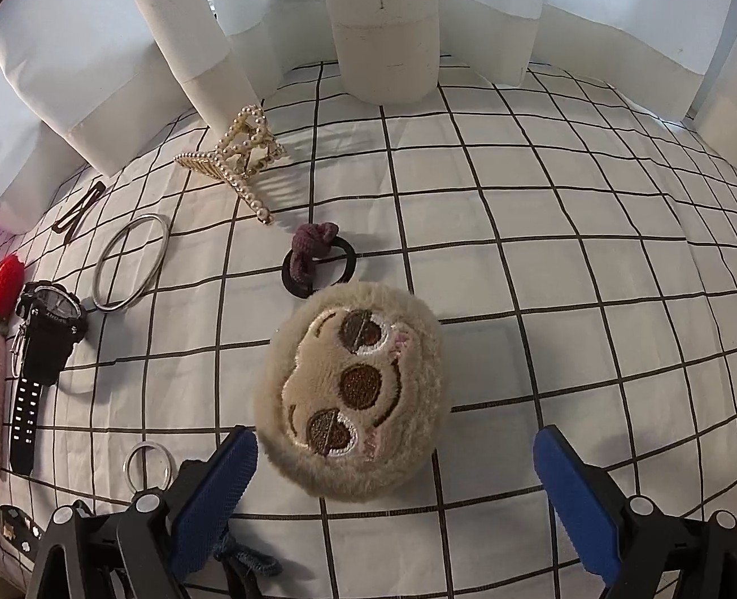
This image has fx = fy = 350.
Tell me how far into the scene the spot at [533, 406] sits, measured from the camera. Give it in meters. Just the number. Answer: 0.130
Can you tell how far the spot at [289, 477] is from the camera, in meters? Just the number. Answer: 0.101
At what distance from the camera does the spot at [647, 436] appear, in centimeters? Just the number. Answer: 11.5
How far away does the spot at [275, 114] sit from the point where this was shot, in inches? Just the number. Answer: 9.4
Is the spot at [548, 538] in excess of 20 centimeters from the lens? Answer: no
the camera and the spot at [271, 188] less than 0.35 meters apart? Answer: yes
